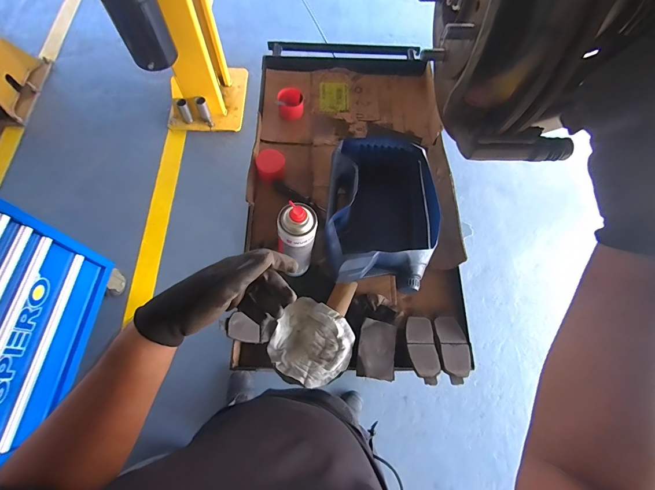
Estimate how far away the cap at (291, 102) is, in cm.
83.0
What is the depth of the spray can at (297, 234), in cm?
59.9
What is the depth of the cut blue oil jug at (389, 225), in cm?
67.6
